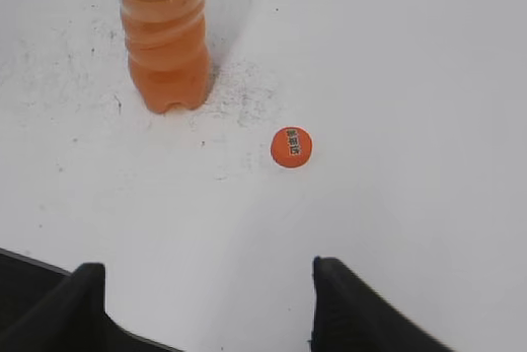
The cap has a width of 3 cm.
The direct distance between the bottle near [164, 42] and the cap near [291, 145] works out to 11 cm.
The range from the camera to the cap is 35 cm.
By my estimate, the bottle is 31 cm from the camera.
